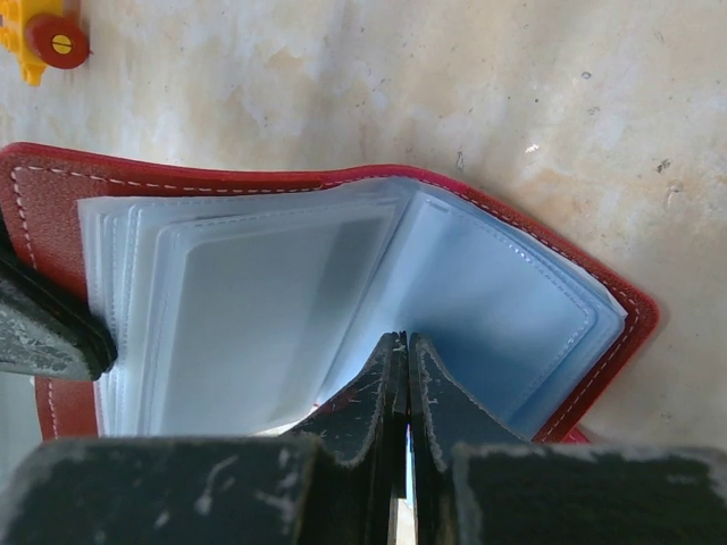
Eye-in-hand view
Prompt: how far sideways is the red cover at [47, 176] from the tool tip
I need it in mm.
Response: Left 64 mm.

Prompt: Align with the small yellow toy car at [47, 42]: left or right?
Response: Left.

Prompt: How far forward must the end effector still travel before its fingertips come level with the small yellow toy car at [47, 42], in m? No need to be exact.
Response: About 0.19 m.

